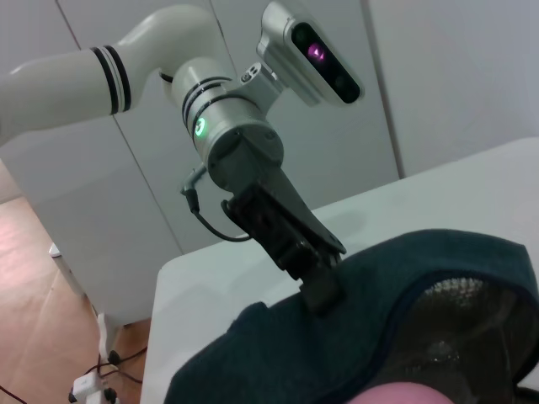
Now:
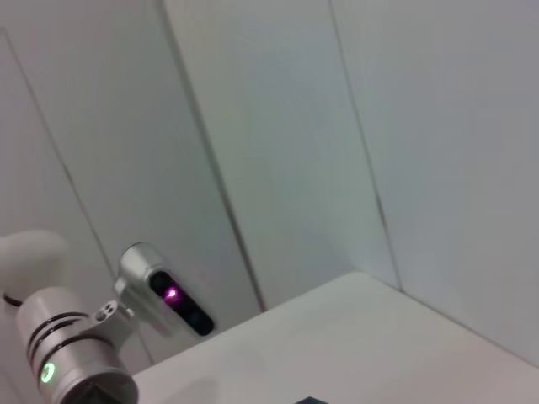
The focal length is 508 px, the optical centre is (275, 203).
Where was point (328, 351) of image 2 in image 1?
[496, 214]
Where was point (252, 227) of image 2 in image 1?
[404, 92]
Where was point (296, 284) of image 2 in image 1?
[450, 153]
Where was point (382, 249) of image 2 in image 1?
out of view
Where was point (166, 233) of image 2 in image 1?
hidden
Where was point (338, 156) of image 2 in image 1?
out of view
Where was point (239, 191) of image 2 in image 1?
[395, 49]
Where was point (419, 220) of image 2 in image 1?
out of view
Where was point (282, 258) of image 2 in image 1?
[437, 125]
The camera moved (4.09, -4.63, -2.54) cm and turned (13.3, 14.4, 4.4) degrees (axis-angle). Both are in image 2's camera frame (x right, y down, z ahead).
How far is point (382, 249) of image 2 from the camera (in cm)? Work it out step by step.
In image 1: out of view, so can't triangulate
Depth by eye ≈ 72.1 cm
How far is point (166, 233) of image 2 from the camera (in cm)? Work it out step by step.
In image 1: hidden, so can't triangulate
Depth by eye ≈ 148.7 cm
